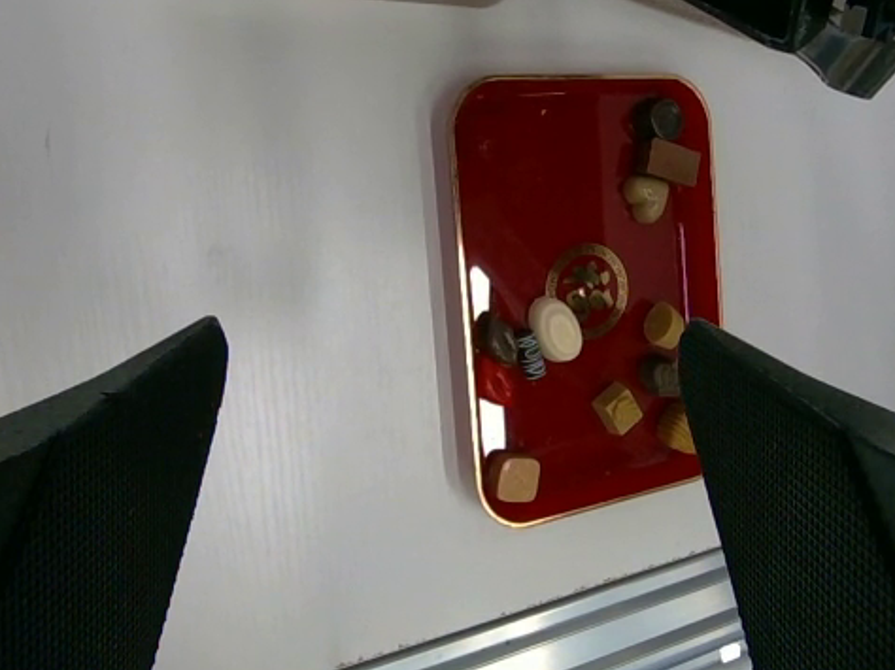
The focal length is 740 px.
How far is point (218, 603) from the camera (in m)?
0.35
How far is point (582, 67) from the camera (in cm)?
42.4
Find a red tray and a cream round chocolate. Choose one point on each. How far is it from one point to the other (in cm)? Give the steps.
Red tray: pixel (539, 146), depth ≈ 41.0 cm
Cream round chocolate: pixel (552, 321), depth ≈ 40.4 cm
Difference in the image plane ≈ 9.7 cm
Depth difference = 41.0 - 40.4 = 0.6 cm
Distance = √(difference in the image plane² + depth difference²) = √(9.7² + 0.6²) = 9.7 cm
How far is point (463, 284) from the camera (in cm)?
38.8
